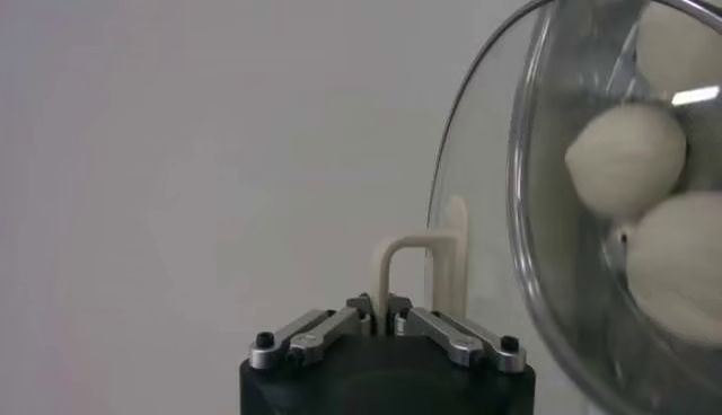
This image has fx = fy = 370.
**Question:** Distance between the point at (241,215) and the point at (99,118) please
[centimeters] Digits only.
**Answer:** 24.0

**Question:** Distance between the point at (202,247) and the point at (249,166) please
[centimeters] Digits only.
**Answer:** 13.8

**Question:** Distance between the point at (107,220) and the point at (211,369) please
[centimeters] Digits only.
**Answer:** 26.8

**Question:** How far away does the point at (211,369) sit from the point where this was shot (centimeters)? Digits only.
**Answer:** 55.5

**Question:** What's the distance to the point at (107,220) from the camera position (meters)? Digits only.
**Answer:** 0.541

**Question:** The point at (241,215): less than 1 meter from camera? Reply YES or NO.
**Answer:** YES.

